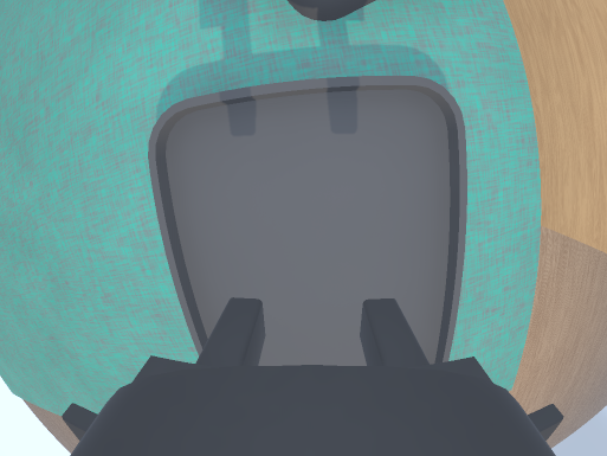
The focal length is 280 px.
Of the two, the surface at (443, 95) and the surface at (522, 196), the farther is the surface at (522, 196).
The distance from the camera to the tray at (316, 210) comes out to 135 mm.
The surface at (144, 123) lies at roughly 128 mm from the camera.
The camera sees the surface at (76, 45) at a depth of 112 mm.
